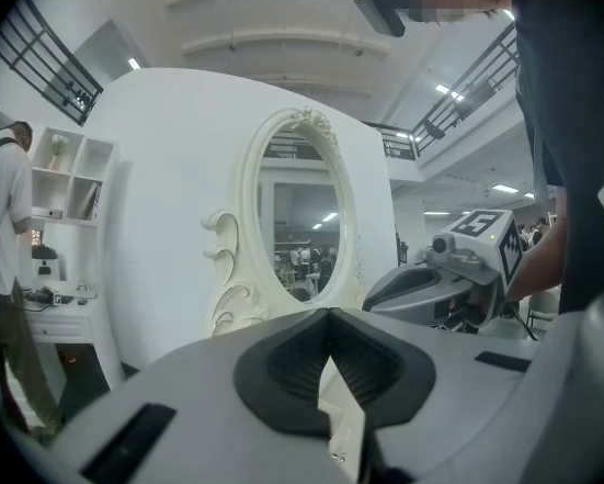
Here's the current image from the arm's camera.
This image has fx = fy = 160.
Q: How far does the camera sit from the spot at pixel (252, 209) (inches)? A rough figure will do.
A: 13 in
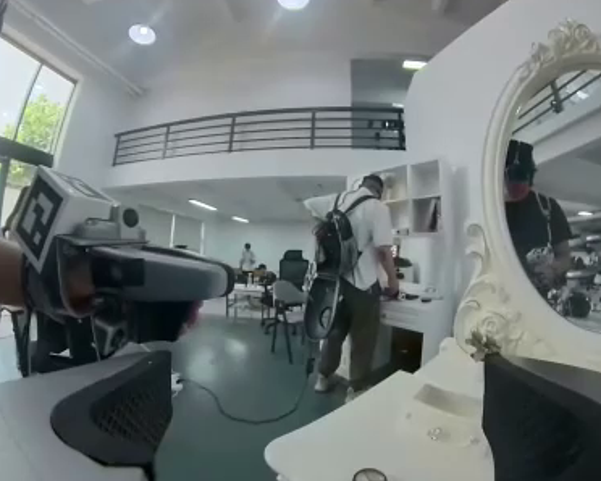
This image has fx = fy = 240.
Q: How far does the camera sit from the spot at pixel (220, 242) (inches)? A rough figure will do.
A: 226 in
